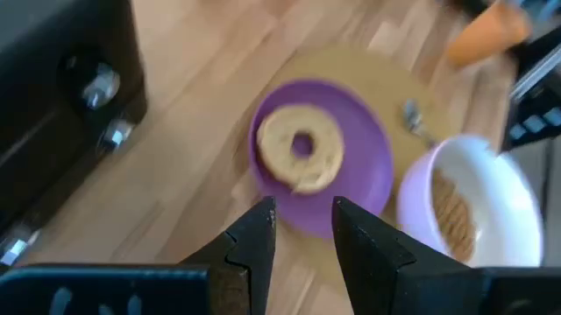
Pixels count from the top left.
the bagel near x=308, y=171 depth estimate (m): 0.325
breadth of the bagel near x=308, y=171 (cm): 10.6
